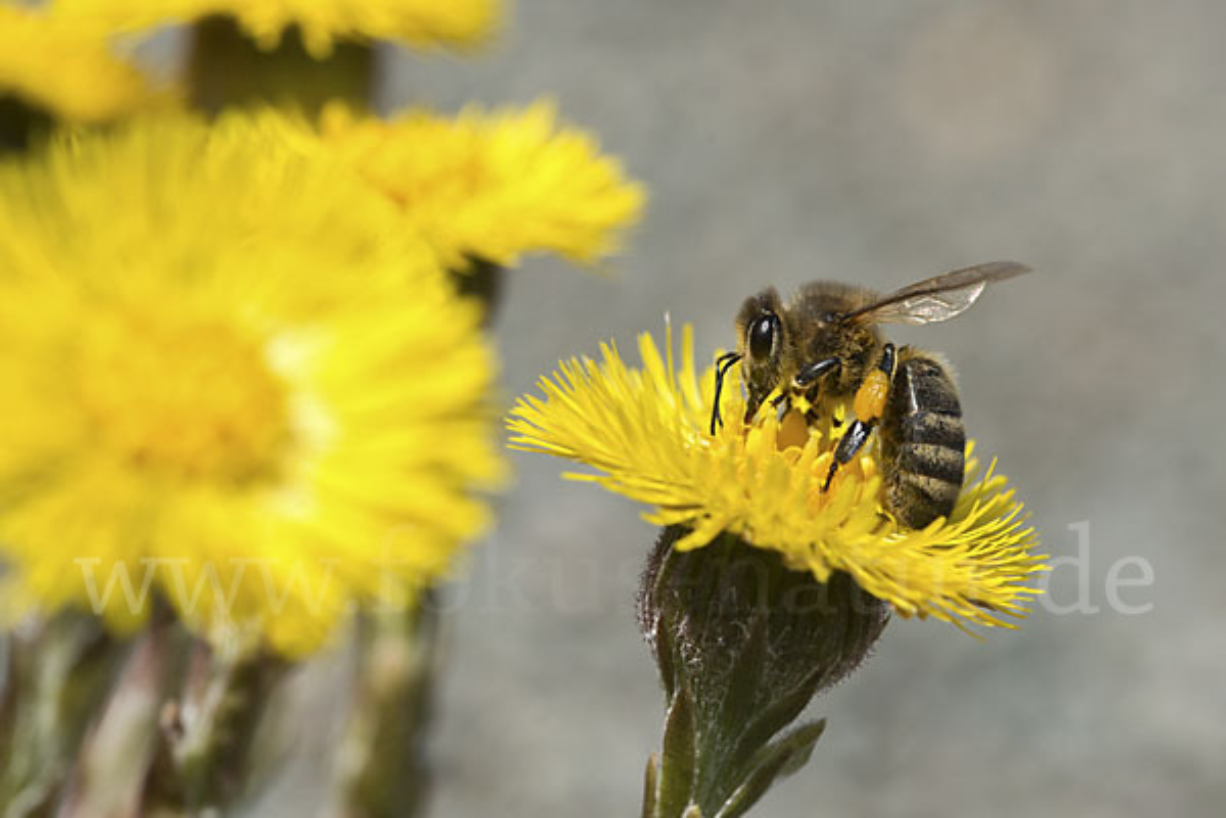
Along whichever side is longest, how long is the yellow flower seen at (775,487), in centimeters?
approximately 2.4 cm
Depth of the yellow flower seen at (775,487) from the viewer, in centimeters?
approximately 10.1 cm
